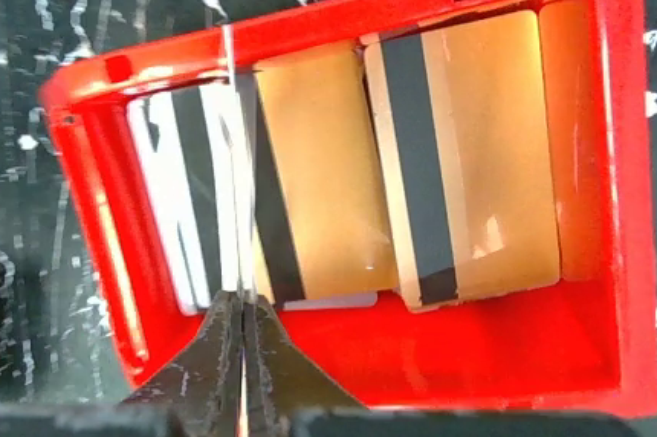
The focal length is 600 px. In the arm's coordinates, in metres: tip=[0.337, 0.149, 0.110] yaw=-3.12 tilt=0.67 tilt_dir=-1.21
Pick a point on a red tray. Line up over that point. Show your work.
Red tray: at (570, 344)
Where the gripper would land: (293, 246)
Gap right in the image ≈ 0.087 m
Gap up in the image ≈ -0.019 m
Image right, in the arm's axes = (cos(yaw), sin(yaw)) = (cos(-3.12), sin(-3.12)) = (-1.000, -0.022)
Image up, in the arm's axes = (-sin(yaw), cos(yaw)) = (0.022, -1.000)
Move = gap right × image right + gap up × image up = 0.087 × (-1.000, -0.022) + (-0.019) × (0.022, -1.000) = (-0.087, 0.017) m
Target = tip + move = (0.337, 0.149) + (-0.087, 0.017) = (0.250, 0.166) m
Length of the move = √((-0.087)² + 0.017²) = 0.089 m
Lined up before moving (within 0.02 m)? 0.089 ≥ 0.02, so no
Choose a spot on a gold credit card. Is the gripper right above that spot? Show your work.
Gold credit card: at (457, 89)
Where the gripper would land: (293, 246)
Gap right in the image ≈ 0.050 m
Gap up in the image ≈ 0.053 m
Image right, in the arm's axes = (cos(yaw), sin(yaw)) = (cos(-3.12), sin(-3.12)) = (-1.000, -0.022)
Image up, in the arm's axes = (-sin(yaw), cos(yaw)) = (0.022, -1.000)
Move = gap right × image right + gap up × image up = 0.050 × (-1.000, -0.022) + 0.053 × (0.022, -1.000) = (-0.049, -0.054) m
Target = tip + move = (0.337, 0.149) + (-0.049, -0.054) = (0.288, 0.095) m
Length of the move = √((-0.049)² + (-0.054)²) = 0.073 m
Lined up (within 0.02 m)? 0.073 ≥ 0.02, so no
